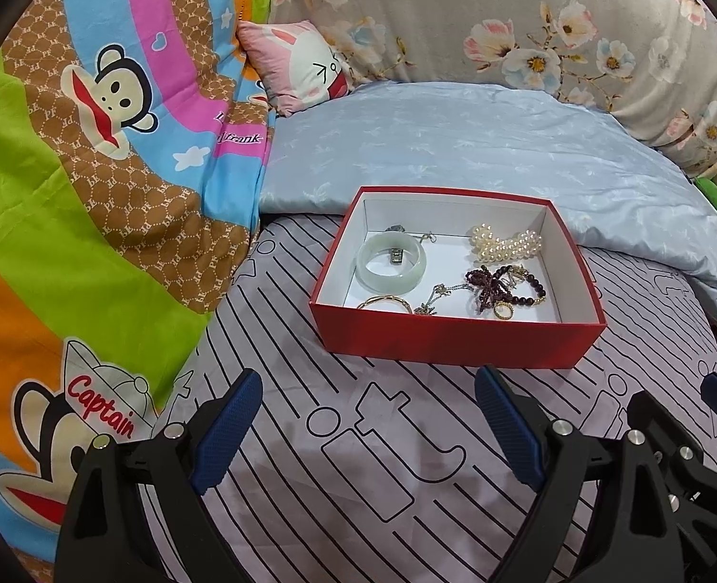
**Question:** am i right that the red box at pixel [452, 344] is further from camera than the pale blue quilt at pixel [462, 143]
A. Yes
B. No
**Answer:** B. No

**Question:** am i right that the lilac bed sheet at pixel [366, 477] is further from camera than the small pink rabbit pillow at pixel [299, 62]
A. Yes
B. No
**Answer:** B. No

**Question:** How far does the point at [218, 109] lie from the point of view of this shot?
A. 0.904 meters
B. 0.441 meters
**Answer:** B. 0.441 meters

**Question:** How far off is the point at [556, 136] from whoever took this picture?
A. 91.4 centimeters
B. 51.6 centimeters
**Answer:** B. 51.6 centimeters

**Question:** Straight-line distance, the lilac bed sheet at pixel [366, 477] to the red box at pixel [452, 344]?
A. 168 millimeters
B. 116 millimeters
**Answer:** B. 116 millimeters

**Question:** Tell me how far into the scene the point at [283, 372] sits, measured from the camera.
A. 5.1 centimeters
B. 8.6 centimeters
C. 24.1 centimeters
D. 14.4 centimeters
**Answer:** C. 24.1 centimeters

